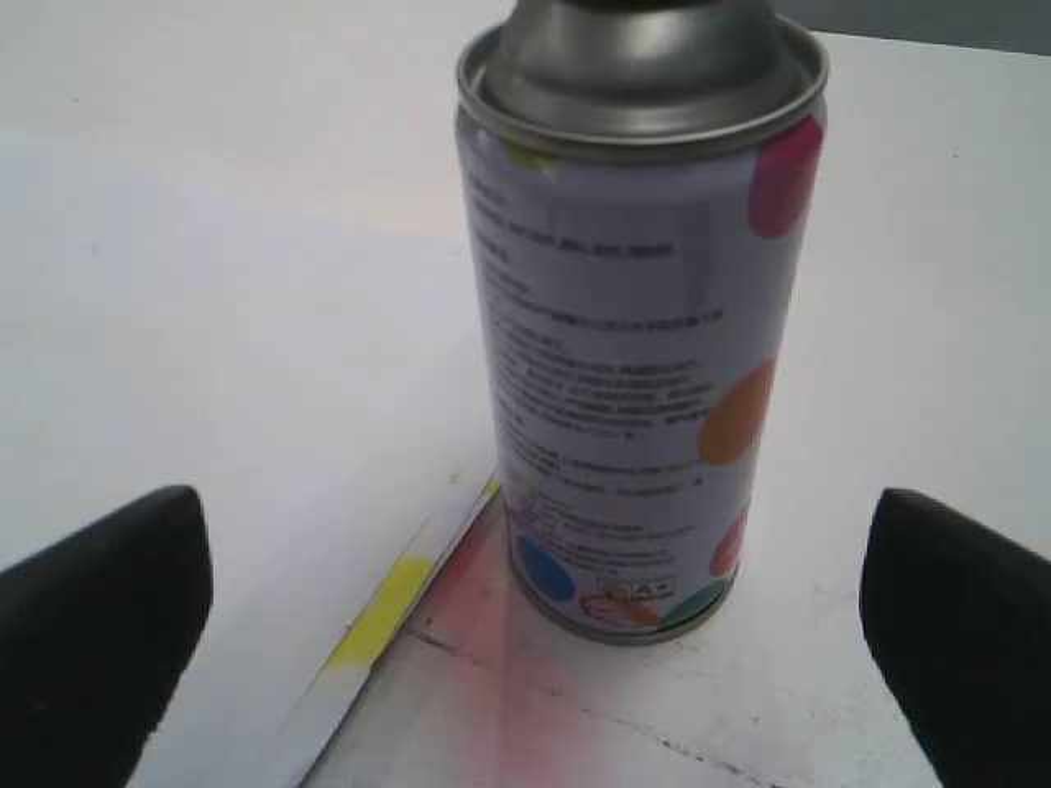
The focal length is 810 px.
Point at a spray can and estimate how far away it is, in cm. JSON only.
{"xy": [633, 314], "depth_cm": 12.5}
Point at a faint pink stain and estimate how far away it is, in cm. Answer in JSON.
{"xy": [542, 691], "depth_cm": 18.7}
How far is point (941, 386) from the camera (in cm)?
25.5
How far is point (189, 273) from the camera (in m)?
0.32
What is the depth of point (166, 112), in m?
0.43
